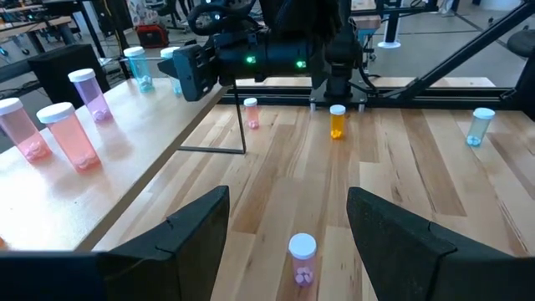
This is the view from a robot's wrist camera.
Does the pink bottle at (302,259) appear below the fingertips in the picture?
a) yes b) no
a) yes

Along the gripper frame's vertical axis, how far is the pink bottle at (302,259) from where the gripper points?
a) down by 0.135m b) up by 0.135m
a) down by 0.135m

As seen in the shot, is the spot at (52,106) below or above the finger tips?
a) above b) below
a) above

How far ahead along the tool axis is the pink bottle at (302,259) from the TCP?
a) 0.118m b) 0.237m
a) 0.118m

